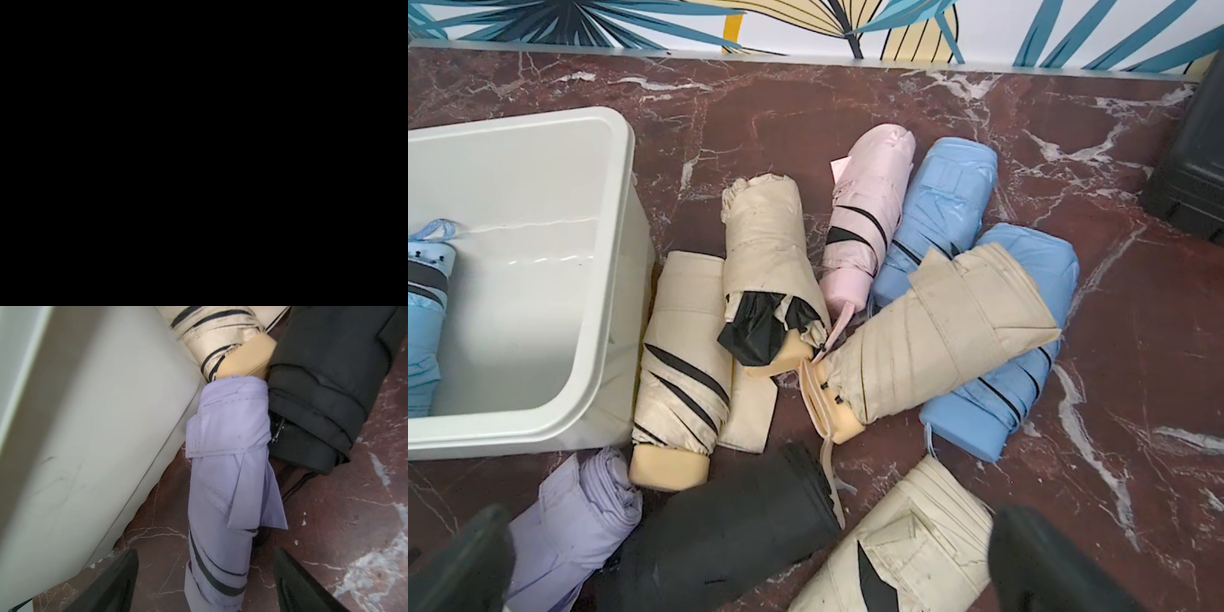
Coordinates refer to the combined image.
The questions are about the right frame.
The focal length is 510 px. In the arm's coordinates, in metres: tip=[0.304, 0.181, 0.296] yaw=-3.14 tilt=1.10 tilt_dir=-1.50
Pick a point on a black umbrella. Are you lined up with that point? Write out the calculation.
Black umbrella: at (715, 547)
Going straight down, the gripper lands at: (815, 606)
Error right in the image ≈ -0.058 m
Error up in the image ≈ 0.026 m
Image right, in the arm's axes = (cos(yaw), sin(yaw)) = (cos(-3.14), sin(-3.14)) = (-1.000, -0.002)
Image up, in the arm's axes = (-sin(yaw), cos(yaw)) = (0.002, -1.000)
Move = error right × image right + error up × image up = -0.058 × (-1.000, -0.002) + 0.026 × (0.002, -1.000) = (0.058, -0.026) m
Target = tip + move = (0.304, 0.181) + (0.058, -0.026) = (0.362, 0.155) m
Distance to move = √(0.058² + (-0.026)²) = 0.064 m
Lined up (within 0.02 m)? 0.064 ≥ 0.02, so no
